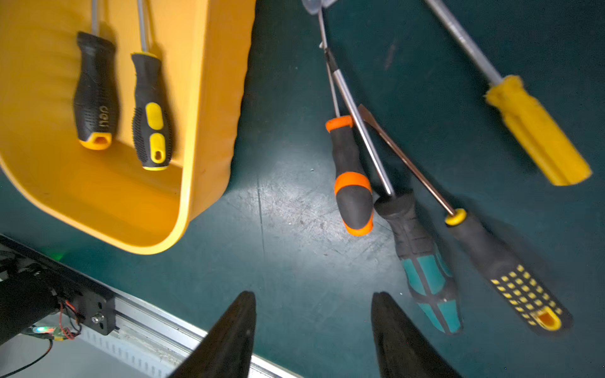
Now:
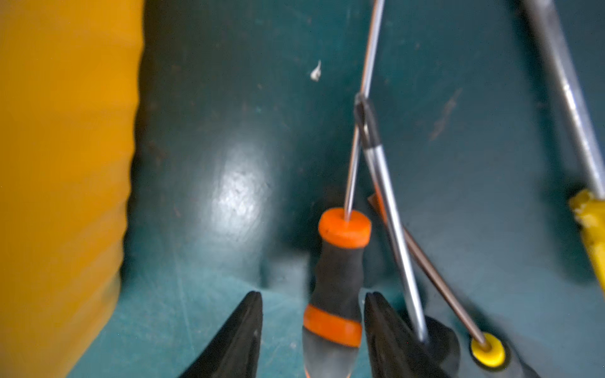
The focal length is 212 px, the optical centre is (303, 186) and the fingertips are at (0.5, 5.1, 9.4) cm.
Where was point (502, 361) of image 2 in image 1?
[462, 219]
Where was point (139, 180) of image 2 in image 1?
[243, 112]
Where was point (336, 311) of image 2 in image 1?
[344, 168]
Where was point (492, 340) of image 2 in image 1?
[459, 210]
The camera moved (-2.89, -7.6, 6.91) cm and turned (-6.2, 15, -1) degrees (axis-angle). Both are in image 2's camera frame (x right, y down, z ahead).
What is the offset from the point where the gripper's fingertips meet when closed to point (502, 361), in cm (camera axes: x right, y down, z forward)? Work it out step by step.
Same point in image 1: (462, 219)
Lens distortion: small
Without the rotation = (462, 219) rotated by (6.2, -15, 1) degrees = (387, 195)
Disparity in y = 195 - 361 = -166 px
Pixels from centre = 195 - 186 = 9 px
Depth = (focal length * move down - pixels from centre * move ahead) / disparity = (212 * (-7.6) - 9 * 6.91) / (-166) = (-1611.2 - 62.19) / (-166) = -1673.39 / (-166) = 10.1 cm
Right of the camera: about 9.5 cm
Down from the camera: about 7.8 cm
Offset = (right, down, depth) - fingertips = (9.5, 7.8, 10.1) - (0.5, 5.1, 9.4) = (9.0, 2.7, 0.7) cm
Between the fingers? no
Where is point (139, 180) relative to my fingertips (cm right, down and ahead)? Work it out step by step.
Same point in image 1: (243, 112)
Lens distortion: small, but non-square pixels can throw off triangulation
Depth by eye: about 8.6 cm
Right of the camera = (x - centre x) * depth / focal length = (139 - 303) * 8.6 / 212 = -6.7 cm
Down from the camera = (y - centre y) * depth / focal length = (180 - 186) * 8.6 / 212 = -0.2 cm
Offset = (right, down, depth) - fingertips = (-6.7, -0.2, 8.6) - (0.5, 5.1, 9.4) = (-7.2, -5.3, -0.8) cm
Between the fingers? no
